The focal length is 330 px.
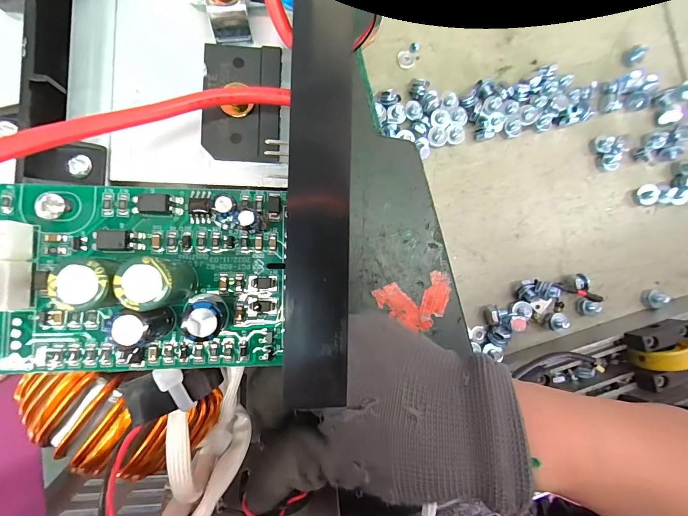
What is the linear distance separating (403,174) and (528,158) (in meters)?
0.19

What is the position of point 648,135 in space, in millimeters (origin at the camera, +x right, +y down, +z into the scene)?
(331, -132, 354)

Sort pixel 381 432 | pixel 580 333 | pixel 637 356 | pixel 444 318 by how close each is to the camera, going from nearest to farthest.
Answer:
1. pixel 381 432
2. pixel 444 318
3. pixel 637 356
4. pixel 580 333

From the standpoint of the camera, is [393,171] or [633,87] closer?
[393,171]

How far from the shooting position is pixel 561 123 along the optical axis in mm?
342

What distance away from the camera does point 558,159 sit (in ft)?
1.13

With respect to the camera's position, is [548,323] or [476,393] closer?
[476,393]

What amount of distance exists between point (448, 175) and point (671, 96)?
10.22 inches

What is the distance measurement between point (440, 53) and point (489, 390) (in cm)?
33.8

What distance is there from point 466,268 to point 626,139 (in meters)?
0.22

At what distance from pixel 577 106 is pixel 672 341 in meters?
0.24

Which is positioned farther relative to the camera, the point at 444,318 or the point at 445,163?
the point at 445,163

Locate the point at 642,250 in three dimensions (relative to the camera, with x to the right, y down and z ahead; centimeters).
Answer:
(31.8, -0.8, 34.7)

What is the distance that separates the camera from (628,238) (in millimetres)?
346

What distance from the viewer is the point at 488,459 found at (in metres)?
0.12

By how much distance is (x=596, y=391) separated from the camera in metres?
0.31

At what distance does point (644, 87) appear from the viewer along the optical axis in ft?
1.13

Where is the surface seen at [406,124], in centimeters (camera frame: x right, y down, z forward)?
(6.3, -13.2, 32.3)

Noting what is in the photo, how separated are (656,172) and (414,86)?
282 mm

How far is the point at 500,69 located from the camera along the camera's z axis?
13.56 inches

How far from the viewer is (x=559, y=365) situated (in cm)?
30.3

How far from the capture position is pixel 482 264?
1.085 feet

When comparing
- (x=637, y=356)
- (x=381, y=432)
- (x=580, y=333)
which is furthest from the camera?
(x=580, y=333)
